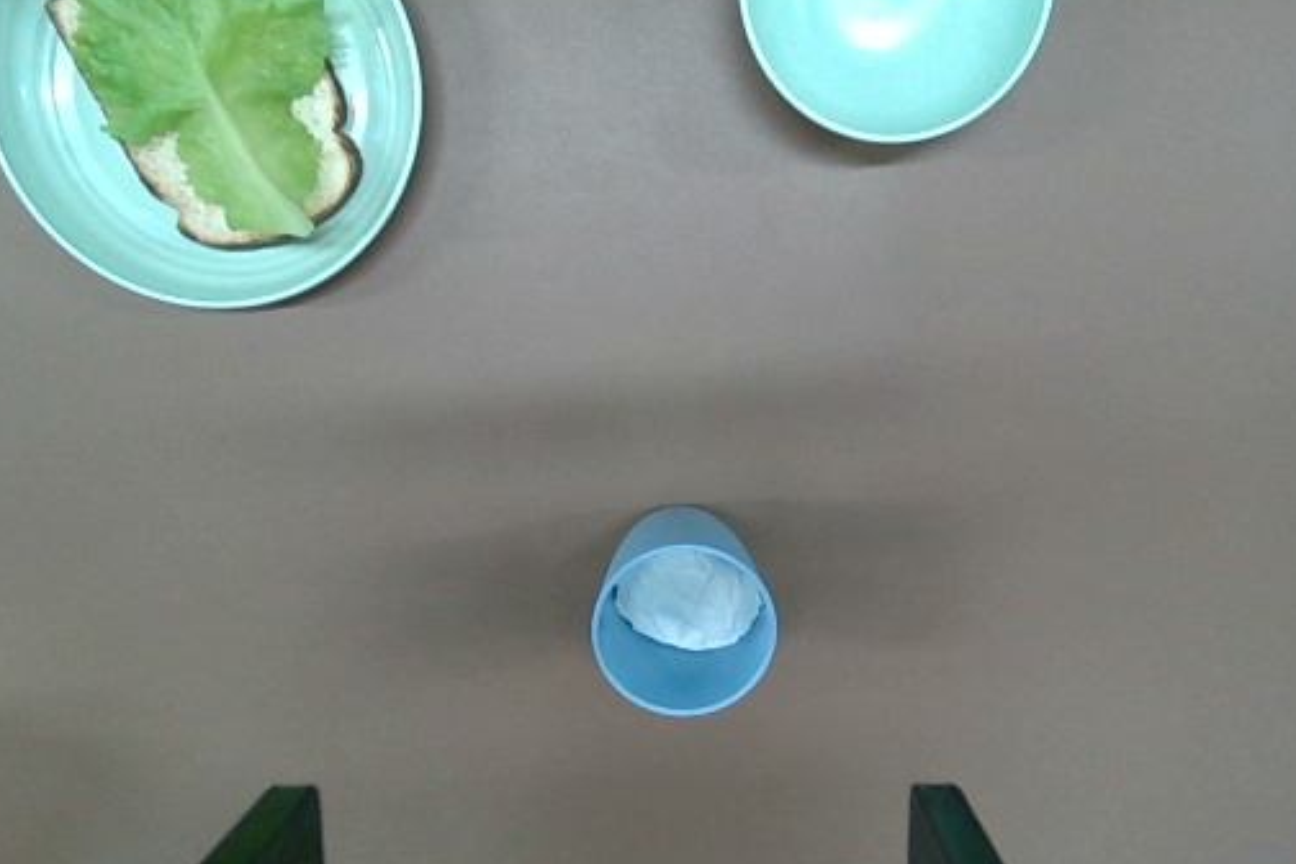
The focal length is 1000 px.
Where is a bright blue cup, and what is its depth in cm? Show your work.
Pixel: (659, 677)
Edge pixels: (618, 554), (753, 689)
Apparent size = √((753 - 618)² + (689 - 554)²) = 191 px
Actual size ≈ 8.4 cm
Distance from the camera = focal length × actual size / apparent size = 1000 × 8.4 / 191 = 44.0 cm
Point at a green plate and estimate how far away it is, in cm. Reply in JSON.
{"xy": [75, 181], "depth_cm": 47.0}
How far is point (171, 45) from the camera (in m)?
0.440
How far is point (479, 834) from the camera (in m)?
0.558
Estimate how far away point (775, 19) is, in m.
0.459
